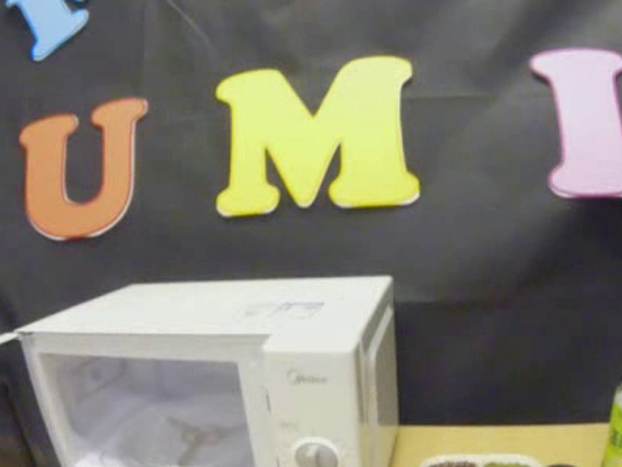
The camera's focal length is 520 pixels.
The camera sees the spot at [509, 278] at a depth of 752 millimetres.
distance from the spot at [121, 209] to the spot at [509, 278] is roughly 708 millimetres
Looking through the camera, the spot at [552, 458] is about 538 millimetres away.
From the viewpoint of this photo, the spot at [372, 166] is 827 millimetres away.
The distance from the camera to the spot at [121, 209] is 914 millimetres.
Measured from the camera, the spot at [292, 171] is 859 millimetres away.
Comparing how far the spot at [332, 18] and the spot at [597, 155] are from the camera, the nearer is the spot at [597, 155].
The direct distance between the spot at [597, 155] and the spot at [332, 18] works out to 529 millimetres.
